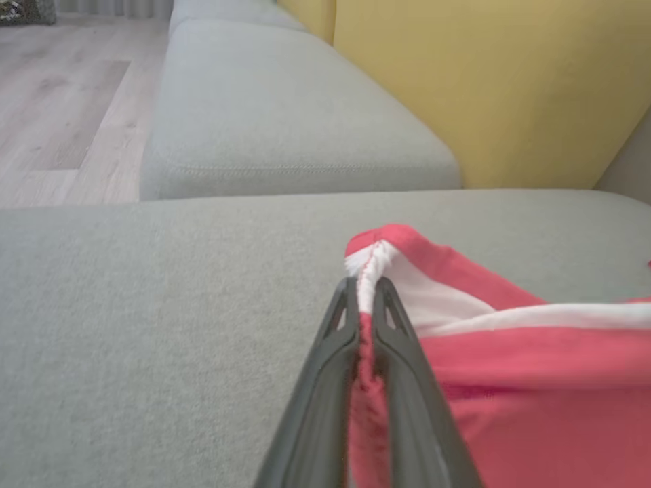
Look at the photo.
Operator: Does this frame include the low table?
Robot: no
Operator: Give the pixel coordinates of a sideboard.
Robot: I don't see any sideboard in this image.
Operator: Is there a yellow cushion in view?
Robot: yes
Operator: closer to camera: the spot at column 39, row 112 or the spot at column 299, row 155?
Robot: the spot at column 299, row 155
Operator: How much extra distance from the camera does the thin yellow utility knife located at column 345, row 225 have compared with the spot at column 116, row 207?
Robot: This photo doesn't show any thin yellow utility knife.
